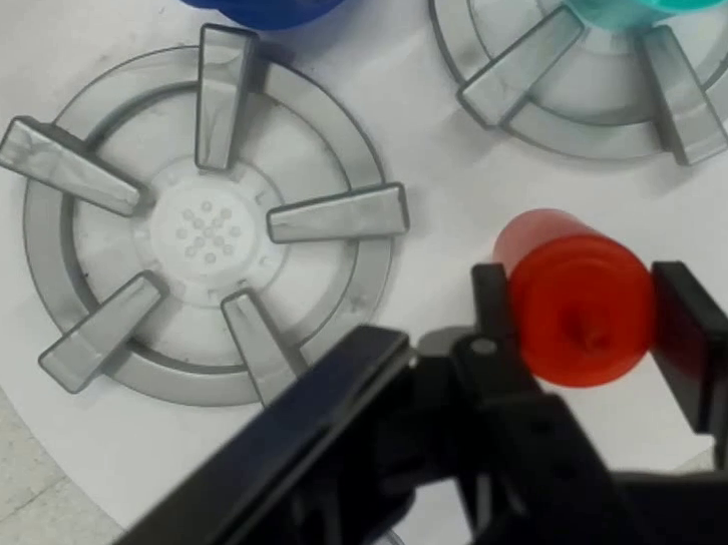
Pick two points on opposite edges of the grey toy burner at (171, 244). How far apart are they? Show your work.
True size ≈ 13.2 cm
Endpoints: (46, 308), (369, 144)
Apparent size = √((369 - 46)² + (308 - 144)²) = 362 px
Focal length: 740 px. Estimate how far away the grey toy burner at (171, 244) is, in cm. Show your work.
Distance = focal length × true size / apparent size = 740 × 13.2 / 362 = 27.0 cm
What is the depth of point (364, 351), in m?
0.12
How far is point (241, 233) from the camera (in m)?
0.27
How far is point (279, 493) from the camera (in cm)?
8.9
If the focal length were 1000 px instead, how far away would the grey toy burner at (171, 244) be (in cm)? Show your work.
Distance = focal length × true size / apparent size = 1000 × 13.2 / 362 = 36.5 cm
